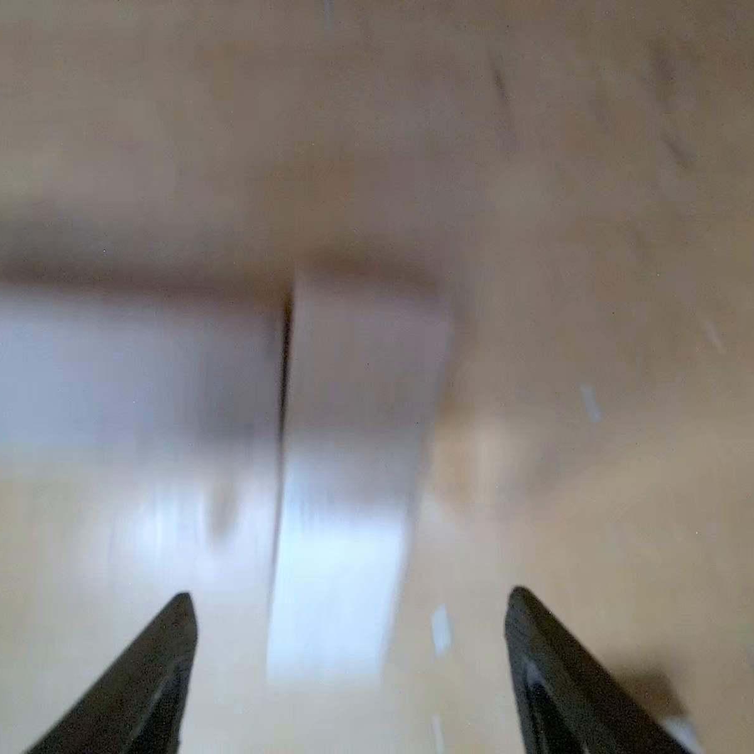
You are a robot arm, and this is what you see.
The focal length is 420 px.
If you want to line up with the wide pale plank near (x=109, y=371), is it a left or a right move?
left
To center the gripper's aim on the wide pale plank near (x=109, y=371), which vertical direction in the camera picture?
up
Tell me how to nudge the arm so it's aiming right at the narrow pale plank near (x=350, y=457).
0.1 cm right, 3.4 cm up
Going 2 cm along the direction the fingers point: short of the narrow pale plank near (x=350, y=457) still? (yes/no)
no
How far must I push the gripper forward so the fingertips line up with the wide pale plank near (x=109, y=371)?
approximately 0.5 cm
